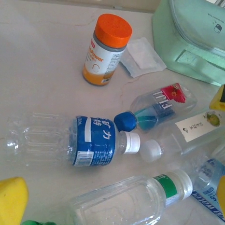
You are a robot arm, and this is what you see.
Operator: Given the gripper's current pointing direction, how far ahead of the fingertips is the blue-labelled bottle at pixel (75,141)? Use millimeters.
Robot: 109 mm
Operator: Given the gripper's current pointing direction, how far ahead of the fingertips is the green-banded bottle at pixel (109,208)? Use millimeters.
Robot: 64 mm
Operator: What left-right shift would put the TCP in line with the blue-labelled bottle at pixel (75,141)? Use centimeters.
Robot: left by 5.0 cm
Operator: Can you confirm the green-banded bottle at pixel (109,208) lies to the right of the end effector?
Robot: no
